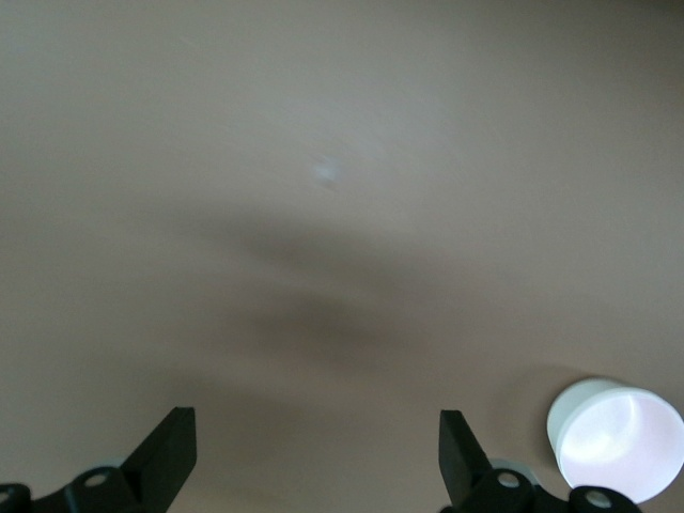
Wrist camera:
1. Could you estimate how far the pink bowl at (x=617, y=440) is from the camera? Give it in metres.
0.423 metres
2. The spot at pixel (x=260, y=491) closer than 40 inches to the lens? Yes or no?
yes
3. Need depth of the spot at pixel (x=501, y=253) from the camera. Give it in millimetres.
401 millimetres
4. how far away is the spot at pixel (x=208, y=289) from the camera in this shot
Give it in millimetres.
405 millimetres
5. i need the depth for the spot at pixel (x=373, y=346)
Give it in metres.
0.420 metres
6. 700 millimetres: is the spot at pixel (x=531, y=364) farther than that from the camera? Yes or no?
no
